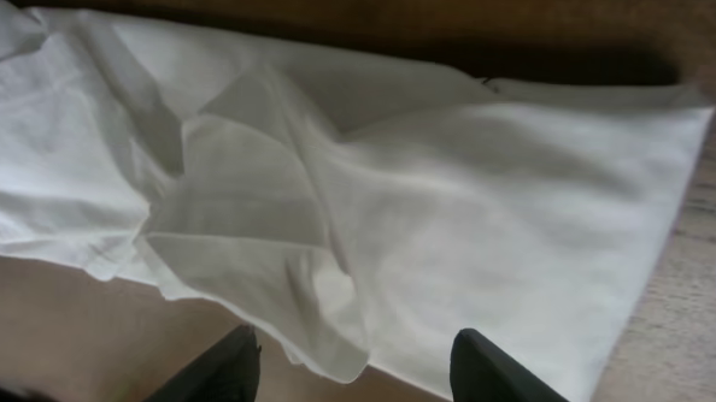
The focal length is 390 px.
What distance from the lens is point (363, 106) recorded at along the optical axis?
0.504 feet

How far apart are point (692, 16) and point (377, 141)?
106mm

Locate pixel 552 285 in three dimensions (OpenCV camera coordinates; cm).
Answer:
(7.4, 3.2, 14.9)

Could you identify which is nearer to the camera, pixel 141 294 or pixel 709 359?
pixel 709 359

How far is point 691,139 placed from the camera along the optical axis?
11.9 centimetres

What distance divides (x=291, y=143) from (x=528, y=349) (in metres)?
0.128

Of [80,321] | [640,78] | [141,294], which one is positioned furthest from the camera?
[80,321]

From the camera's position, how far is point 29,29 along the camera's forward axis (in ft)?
0.626

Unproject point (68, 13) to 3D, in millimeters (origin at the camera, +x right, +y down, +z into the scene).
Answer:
(-139, -90, 185)

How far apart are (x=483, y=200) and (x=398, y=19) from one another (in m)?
0.076

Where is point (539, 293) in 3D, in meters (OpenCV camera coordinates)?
(0.070, 0.036, 0.151)

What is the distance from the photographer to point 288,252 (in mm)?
149

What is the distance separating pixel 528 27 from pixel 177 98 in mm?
153

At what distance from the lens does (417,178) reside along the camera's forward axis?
14.5 centimetres

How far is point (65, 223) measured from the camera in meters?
0.227

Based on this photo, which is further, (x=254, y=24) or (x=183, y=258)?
(x=254, y=24)

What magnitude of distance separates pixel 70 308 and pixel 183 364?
110mm

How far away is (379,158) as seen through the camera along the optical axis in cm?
14.4

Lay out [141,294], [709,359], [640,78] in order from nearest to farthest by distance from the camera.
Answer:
[640,78]
[709,359]
[141,294]

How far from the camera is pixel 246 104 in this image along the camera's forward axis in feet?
0.491

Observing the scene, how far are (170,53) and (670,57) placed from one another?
19.7cm

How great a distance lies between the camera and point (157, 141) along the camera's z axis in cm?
18.8
